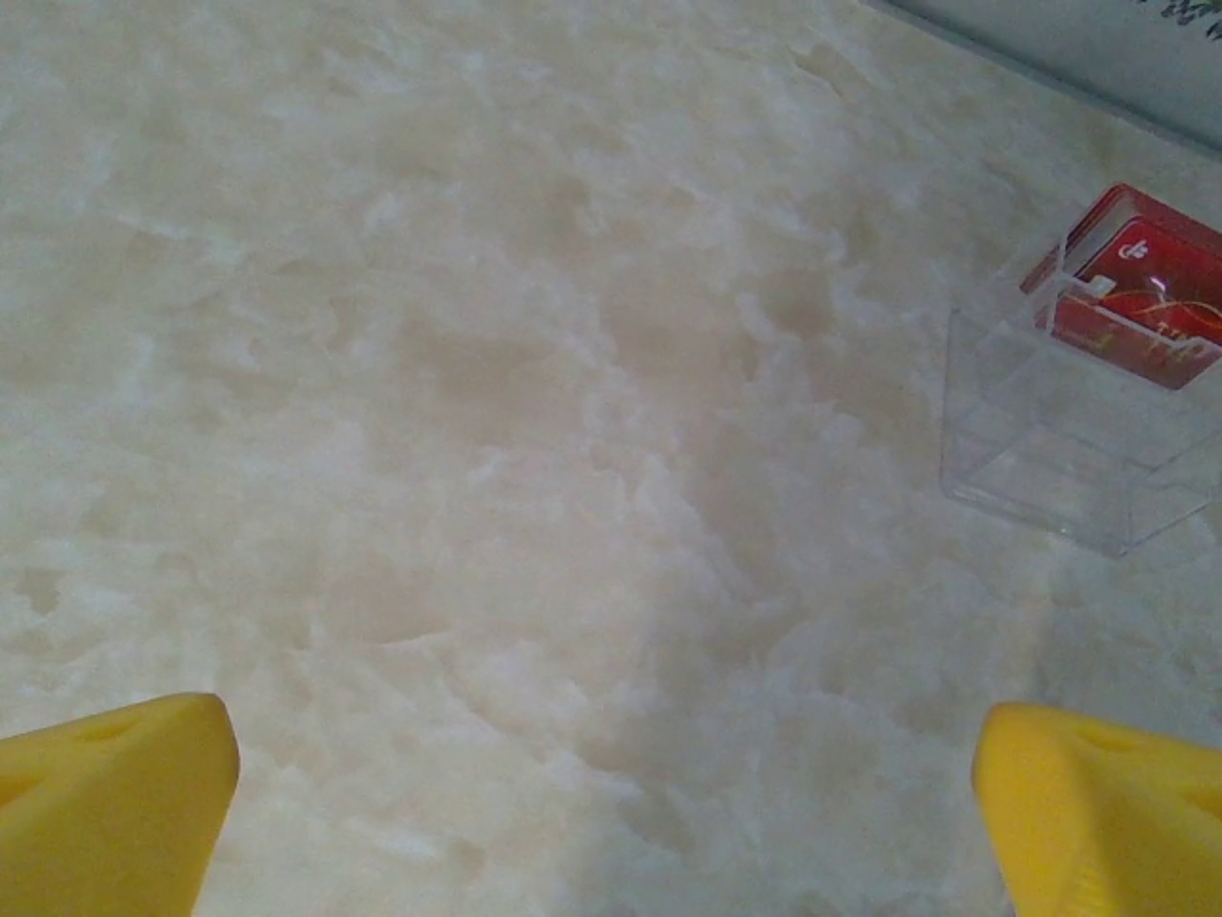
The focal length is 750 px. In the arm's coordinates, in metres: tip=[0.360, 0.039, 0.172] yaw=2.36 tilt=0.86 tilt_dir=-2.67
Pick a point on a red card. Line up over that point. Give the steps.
Red card: pixel (1142, 310)
Where the gripper would land: (427, 733)
Offset right in the image ≈ 0.276 m
Offset up in the image ≈ 0.171 m
Image right, in the arm's axes = (cos(yaw), sin(yaw)) = (cos(2.36), sin(2.36)) = (-0.710, 0.704)
Image up, in the arm's axes = (-sin(yaw), cos(yaw)) = (-0.704, -0.710)
Move = offset right * image right + offset up * image up = 0.276 * (-0.710, 0.704) + 0.171 * (-0.704, -0.710) = (-0.316, 0.073) m
New position = tip + move = (0.360, 0.039) + (-0.316, 0.073) = (0.044, 0.112) m
Length of the move = sqrt((-0.316)^2 + 0.073^2) = 0.324 m
Lined up to begin with (within 0.02 m)? 0.324 >= 0.02, so no
